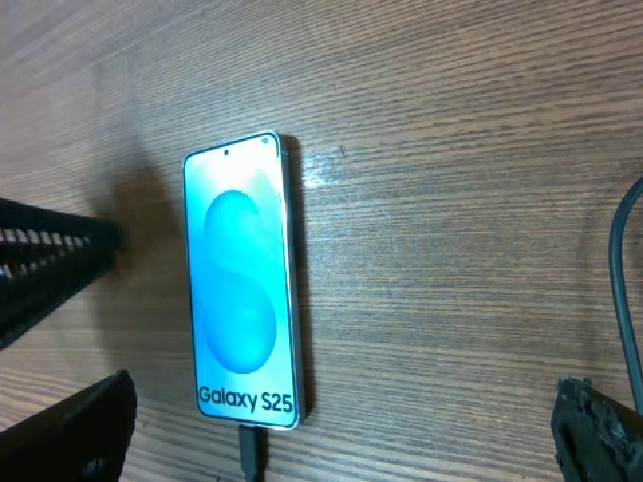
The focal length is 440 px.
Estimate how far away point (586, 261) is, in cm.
15.8
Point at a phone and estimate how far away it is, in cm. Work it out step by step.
Location: (247, 343)
Endpoints: (233, 140), (252, 425)
Size in pixels = sqrt((252 - 233)^2 + (425 - 140)^2) = 286 px
Physical size: about 14.4 cm
Depth = focal length * physical size / size in pixels = 440 * 14.4 / 286 = 22.2 cm
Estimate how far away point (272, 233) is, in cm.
21.2
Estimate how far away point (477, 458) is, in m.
0.174
